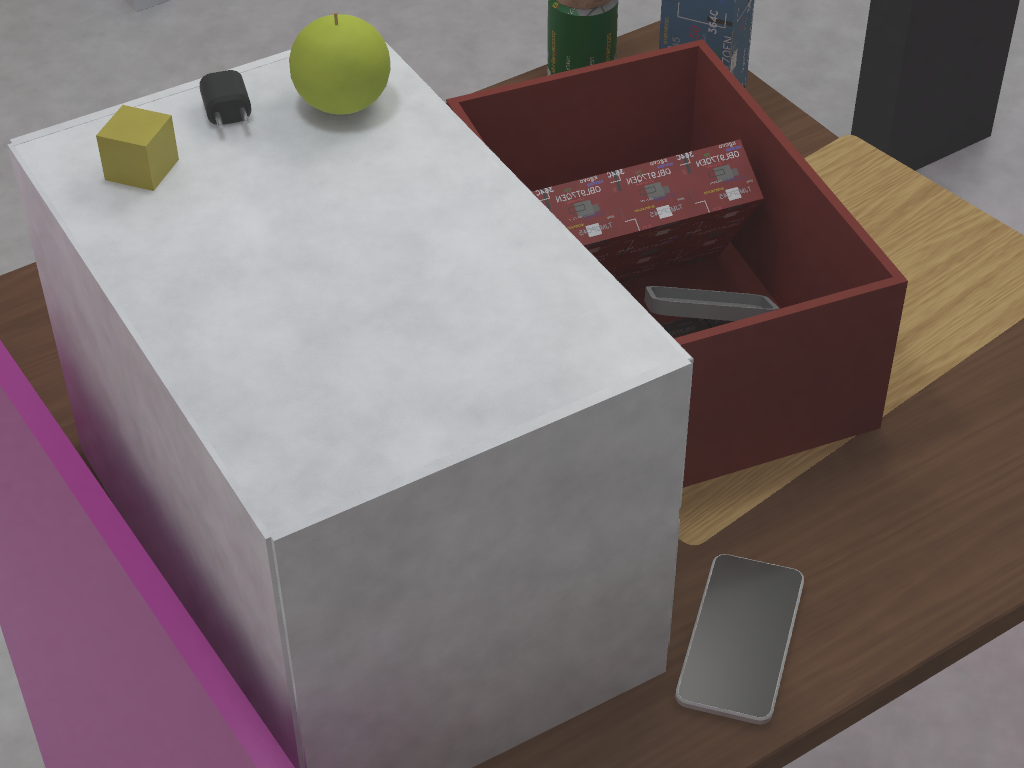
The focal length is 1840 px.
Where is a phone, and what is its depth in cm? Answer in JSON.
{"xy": [740, 639], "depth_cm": 143.1}
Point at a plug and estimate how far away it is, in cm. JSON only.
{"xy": [225, 98], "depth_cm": 136.9}
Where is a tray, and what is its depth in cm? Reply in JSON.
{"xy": [706, 308], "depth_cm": 152.6}
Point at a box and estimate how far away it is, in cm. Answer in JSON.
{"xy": [659, 210], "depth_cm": 161.9}
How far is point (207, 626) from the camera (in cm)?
136.6
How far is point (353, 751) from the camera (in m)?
1.263
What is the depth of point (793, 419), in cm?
155.3
